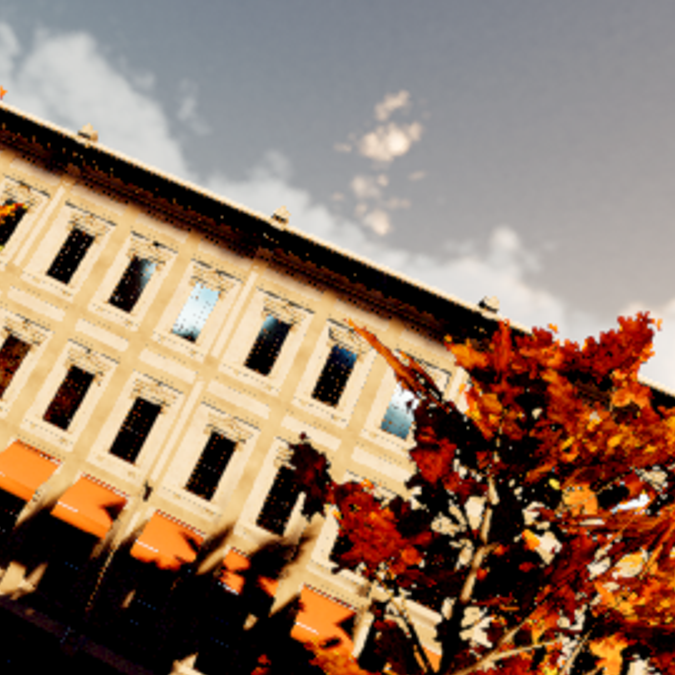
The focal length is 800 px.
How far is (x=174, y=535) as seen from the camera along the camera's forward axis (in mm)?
15677

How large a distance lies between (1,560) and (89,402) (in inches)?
144

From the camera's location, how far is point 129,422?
1672 cm

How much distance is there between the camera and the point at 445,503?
1357 cm

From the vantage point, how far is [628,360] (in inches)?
464

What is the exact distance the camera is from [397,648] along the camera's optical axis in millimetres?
11418

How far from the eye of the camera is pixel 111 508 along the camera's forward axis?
50.9 ft

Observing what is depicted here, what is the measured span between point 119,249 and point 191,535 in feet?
21.9

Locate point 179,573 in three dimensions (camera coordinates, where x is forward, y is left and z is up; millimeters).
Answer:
(14851, 3020, -4417)

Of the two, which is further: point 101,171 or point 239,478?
point 101,171

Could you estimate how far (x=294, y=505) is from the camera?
55.4 ft

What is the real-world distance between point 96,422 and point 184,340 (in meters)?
2.69

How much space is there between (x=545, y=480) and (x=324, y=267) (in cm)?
847

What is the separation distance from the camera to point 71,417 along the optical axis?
16480 millimetres

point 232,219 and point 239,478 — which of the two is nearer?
point 239,478

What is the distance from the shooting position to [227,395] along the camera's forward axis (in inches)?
680

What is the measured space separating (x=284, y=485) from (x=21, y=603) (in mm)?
5788

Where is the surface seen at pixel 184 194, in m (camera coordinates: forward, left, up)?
(18.21, 3.61, 3.32)

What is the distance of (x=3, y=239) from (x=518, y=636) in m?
13.2

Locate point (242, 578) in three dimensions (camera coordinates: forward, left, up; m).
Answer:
(15.54, 1.92, -4.64)
